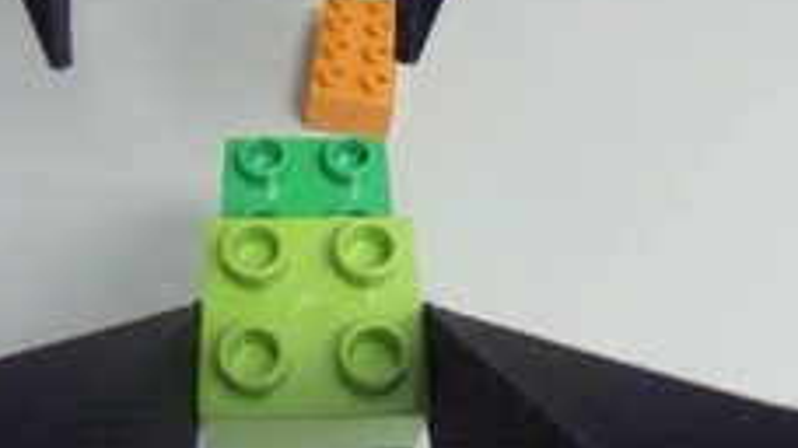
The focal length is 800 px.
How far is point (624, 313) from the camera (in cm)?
25.2
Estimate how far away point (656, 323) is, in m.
0.250
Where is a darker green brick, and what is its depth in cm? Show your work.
Position in the image: (295, 176)
Opposite edges: (225, 176), (386, 176)
Apparent size = 386 - 225 = 161 px
Physical size ≈ 3.0 cm
Distance from the camera = focal length · physical size / apparent size = 800 · 3.0 / 161 = 14.9 cm
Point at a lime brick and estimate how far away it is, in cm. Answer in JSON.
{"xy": [316, 323], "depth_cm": 11.5}
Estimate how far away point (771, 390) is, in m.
0.231
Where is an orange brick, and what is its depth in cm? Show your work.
Position in the image: (351, 64)
Opposite edges: (311, 58), (398, 69)
Apparent size = √((398 - 311)² + (69 - 58)²) = 88 px
Physical size ≈ 3.3 cm
Distance from the camera = focal length · physical size / apparent size = 800 · 3.3 / 88 = 30.0 cm
